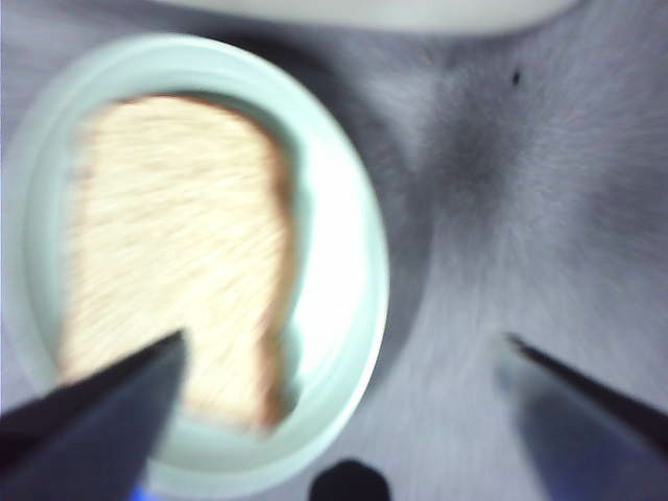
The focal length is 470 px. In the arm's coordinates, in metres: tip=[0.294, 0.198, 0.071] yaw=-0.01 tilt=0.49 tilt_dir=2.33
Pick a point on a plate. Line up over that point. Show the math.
Plate: at (332, 333)
Where the gripper would land: (384, 314)
Gap right in the image: about -0.026 m
Gap up in the image: about -0.011 m
Image right, in the arm's axes = (cos(yaw), sin(yaw)) = (cos(-0.01), sin(-0.01)) = (1.000, -0.010)
Image up, in the arm's axes = (-sin(yaw), cos(yaw)) = (0.010, 1.000)
Move = gap right * image right + gap up * image up = -0.026 * (1.000, -0.010) + (-0.011) * (0.010, 1.000) = (-0.026, -0.011) m
Target = tip + move = (0.294, 0.198) + (-0.026, -0.011) = (0.268, 0.187) m
Distance to move = sqrt((-0.026)^2 + (-0.011)^2) = 0.028 m
Lined up before moving (within 0.02 m)? 0.028 >= 0.02, so no
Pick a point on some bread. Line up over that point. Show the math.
Bread: at (180, 235)
Where the gripper would land: (384, 314)
Gap right in the image: about -0.086 m
Gap up in the image: about 0.029 m
Image right, in the arm's axes = (cos(yaw), sin(yaw)) = (cos(-0.01), sin(-0.01)) = (1.000, -0.010)
Image up, in the arm's axes = (-sin(yaw), cos(yaw)) = (0.010, 1.000)
Move = gap right * image right + gap up * image up = -0.086 * (1.000, -0.010) + 0.029 * (0.010, 1.000) = (-0.086, 0.030) m
Target = tip + move = (0.294, 0.198) + (-0.086, 0.030) = (0.208, 0.228) m
Distance to move = sqrt((-0.086)^2 + 0.030^2) = 0.091 m
Lined up before moving (within 0.02 m)? 0.091 >= 0.02, so no
